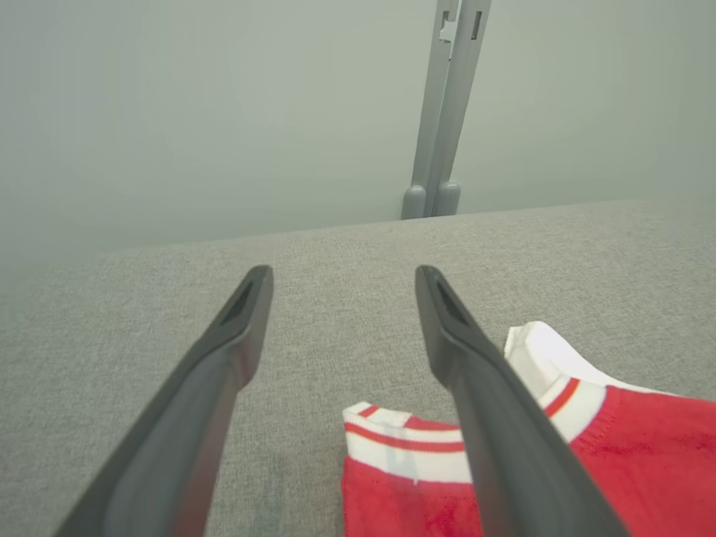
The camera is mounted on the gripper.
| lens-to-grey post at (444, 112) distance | 572 millimetres |
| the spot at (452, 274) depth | 288 millimetres |
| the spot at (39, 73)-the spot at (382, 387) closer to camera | the spot at (382, 387) |
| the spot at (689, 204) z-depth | 404 millimetres |
